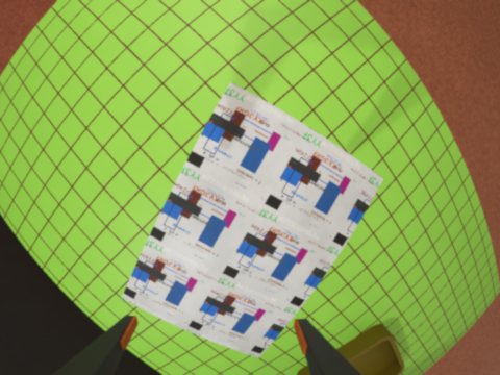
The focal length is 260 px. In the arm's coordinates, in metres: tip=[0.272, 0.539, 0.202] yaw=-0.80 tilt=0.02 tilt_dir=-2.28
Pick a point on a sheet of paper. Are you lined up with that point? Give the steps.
Sheet of paper: pixel (249, 225)
Where the gripper would land: (221, 238)
Gap right in the image ≈ 0.031 m
Gap up in the image ≈ 0.016 m
Image right, in the arm's axes = (cos(yaw), sin(yaw)) = (cos(-0.80), sin(-0.80)) = (0.697, -0.717)
Image up, in the arm's axes = (-sin(yaw), cos(yaw)) = (0.717, 0.697)
Move = gap right × image right + gap up × image up = 0.031 × (0.697, -0.717) + 0.016 × (0.717, 0.697) = (0.033, -0.011) m
Target = tip + move = (0.272, 0.539) + (0.033, -0.011) = (0.305, 0.528) m
Length of the move = √(0.033² + (-0.011)²) = 0.035 m
Lined up (within 0.02 m)? 0.035 ≥ 0.02, so no
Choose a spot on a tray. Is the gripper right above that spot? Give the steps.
Tray: pixel (375, 357)
Where the gripper would land: (221, 238)
Gap right in the image ≈ 0.251 m
Gap up in the image ≈ -0.230 m
Image right, in the arm's axes = (cos(yaw), sin(yaw)) = (cos(-0.80), sin(-0.80)) = (0.697, -0.717)
Image up, in the arm's axes = (-sin(yaw), cos(yaw)) = (0.717, 0.697)
Move = gap right × image right + gap up × image up = 0.251 × (0.697, -0.717) + (-0.230) × (0.717, 0.697) = (0.010, -0.340) m
Target = tip + move = (0.272, 0.539) + (0.010, -0.340) = (0.282, 0.199) m
Length of the move = √(0.010² + (-0.340)²) = 0.340 m
Lined up (within 0.02 m)? 0.340 ≥ 0.02, so no
